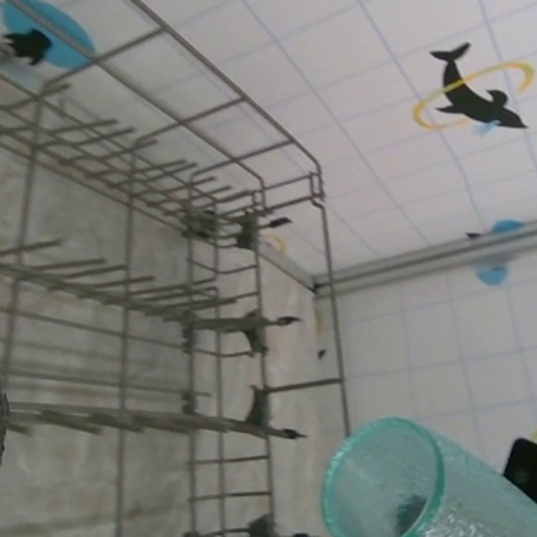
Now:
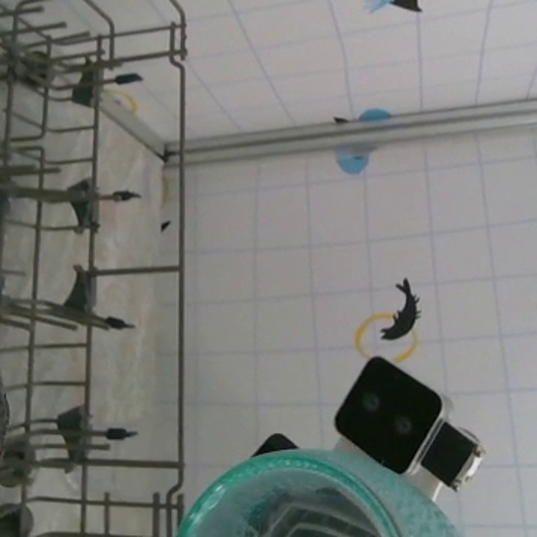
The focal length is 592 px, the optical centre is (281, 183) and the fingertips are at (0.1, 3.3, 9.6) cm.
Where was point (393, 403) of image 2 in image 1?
out of view
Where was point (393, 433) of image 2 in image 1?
out of view
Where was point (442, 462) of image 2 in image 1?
out of view
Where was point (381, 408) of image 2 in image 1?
[529, 480]
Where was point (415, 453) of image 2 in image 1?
out of view
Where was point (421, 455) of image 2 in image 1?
out of view
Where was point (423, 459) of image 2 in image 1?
out of view
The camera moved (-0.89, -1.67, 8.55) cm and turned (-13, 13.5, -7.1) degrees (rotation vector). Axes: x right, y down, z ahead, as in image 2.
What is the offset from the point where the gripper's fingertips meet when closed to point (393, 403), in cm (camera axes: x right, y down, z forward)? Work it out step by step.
Match in image 1: out of view, so can't triangulate
Estimated depth ~ 27.0 cm
Right of the camera = (x - centre x) * depth / focal length = (393 - 281) * 27.0 / 592 = 5.1 cm
Down from the camera = (y - centre y) * depth / focal length = (403 - 183) * 27.0 / 592 = 10.0 cm
Offset = (right, down, depth) - fingertips = (5.1, 10.0, 27.0) - (0.1, 3.3, 9.6) = (5.0, 6.7, 17.4) cm
Between the fingers? no
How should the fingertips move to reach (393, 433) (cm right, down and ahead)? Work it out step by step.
Match in image 1: out of view, so can't triangulate
Estimated depth ~ 26.5 cm
Right of the camera = (x - centre x) * depth / focal length = (393 - 281) * 26.5 / 592 = 5.0 cm
Down from the camera = (y - centre y) * depth / focal length = (433 - 183) * 26.5 / 592 = 11.2 cm
Offset = (right, down, depth) - fingertips = (5.0, 11.2, 26.5) - (0.1, 3.3, 9.6) = (4.9, 7.9, 16.9) cm
Between the fingers? no
